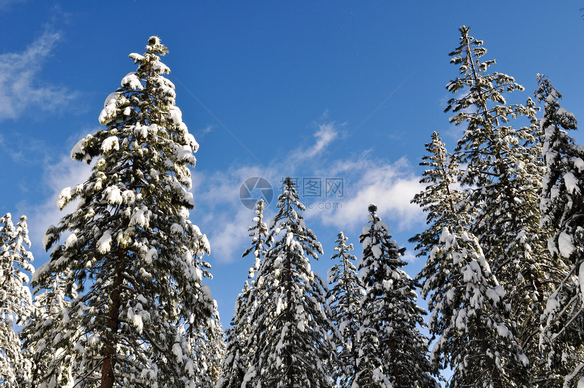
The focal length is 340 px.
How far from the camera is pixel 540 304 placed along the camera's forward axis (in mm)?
13531

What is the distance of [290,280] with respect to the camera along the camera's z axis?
17344mm

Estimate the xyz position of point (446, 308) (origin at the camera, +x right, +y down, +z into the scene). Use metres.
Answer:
(7.02, 5.22, 15.66)

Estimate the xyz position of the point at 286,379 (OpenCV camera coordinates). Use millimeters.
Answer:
(-218, 7946, 14773)

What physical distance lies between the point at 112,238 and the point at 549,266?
16553 mm

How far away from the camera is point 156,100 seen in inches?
502

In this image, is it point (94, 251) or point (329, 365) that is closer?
point (94, 251)

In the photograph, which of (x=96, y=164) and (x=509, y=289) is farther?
(x=509, y=289)

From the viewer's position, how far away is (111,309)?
10148 mm

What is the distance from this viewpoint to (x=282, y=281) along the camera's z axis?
57.3ft

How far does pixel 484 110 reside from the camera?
17141mm

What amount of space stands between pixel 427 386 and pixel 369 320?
15.2 ft

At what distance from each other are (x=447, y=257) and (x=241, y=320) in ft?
36.1

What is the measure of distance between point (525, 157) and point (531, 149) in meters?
2.26

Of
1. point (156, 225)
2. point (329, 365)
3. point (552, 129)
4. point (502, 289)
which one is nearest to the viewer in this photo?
point (552, 129)

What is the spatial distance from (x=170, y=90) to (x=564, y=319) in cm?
1514

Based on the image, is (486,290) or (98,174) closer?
(98,174)

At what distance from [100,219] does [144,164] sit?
2.29 m

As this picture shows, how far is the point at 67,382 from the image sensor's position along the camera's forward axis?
9.83 m

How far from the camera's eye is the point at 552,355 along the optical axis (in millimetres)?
10508

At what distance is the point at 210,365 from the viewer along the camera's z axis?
2556 centimetres

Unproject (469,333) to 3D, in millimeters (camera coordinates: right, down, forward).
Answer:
(7824, 6164, 15188)

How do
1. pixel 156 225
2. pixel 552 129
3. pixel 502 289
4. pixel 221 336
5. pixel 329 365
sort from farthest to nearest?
pixel 221 336 > pixel 329 365 > pixel 502 289 > pixel 156 225 > pixel 552 129
